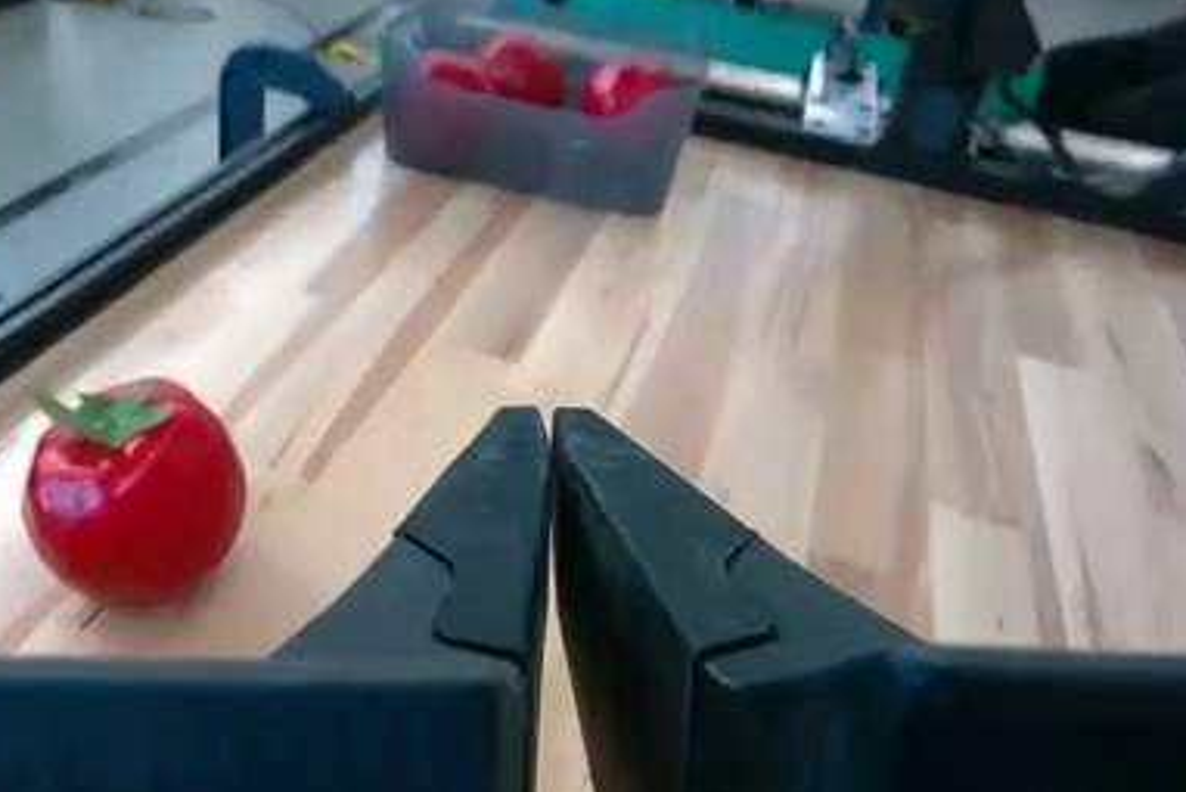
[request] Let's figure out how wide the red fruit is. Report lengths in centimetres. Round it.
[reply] 6
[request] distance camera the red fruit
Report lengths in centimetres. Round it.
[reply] 29
